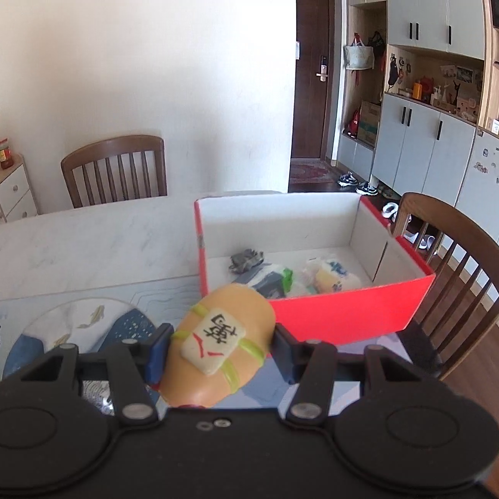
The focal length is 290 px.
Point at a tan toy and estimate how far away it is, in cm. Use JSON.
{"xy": [220, 345], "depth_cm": 11.1}
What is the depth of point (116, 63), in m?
0.893
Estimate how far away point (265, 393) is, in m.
0.291
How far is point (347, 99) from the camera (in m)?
2.380
